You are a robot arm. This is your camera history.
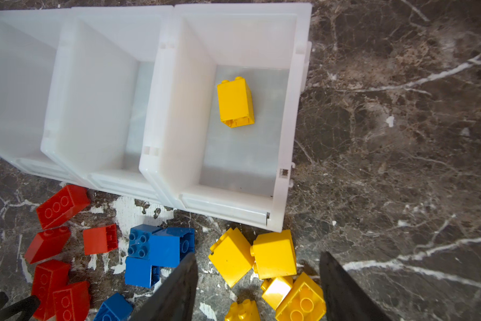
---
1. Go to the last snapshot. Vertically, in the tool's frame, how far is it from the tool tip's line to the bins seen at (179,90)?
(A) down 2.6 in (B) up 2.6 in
B
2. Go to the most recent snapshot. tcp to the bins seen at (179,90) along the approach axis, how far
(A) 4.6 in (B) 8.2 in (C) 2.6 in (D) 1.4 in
A
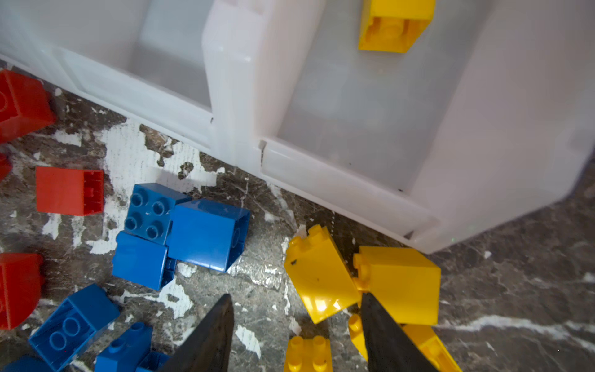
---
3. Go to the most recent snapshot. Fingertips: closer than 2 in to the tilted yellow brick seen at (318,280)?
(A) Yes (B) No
A
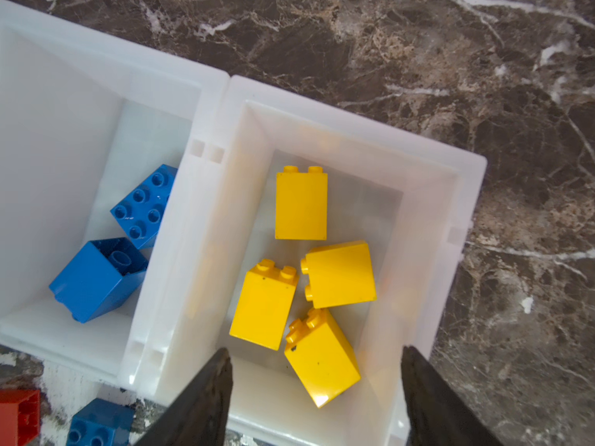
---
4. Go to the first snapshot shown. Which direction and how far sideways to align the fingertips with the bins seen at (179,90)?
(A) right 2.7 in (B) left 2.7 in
B
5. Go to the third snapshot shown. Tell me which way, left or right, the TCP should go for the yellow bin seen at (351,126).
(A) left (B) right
B
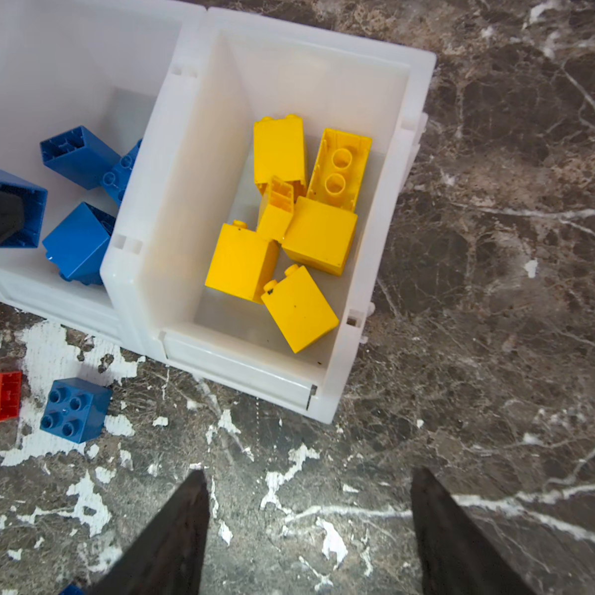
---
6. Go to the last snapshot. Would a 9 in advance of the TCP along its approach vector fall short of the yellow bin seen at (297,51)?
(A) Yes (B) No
B
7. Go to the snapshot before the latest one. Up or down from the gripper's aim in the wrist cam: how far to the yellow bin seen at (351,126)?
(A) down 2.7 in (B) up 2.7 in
B
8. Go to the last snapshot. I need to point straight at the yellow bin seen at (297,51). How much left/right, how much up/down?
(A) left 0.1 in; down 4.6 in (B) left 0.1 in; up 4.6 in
B
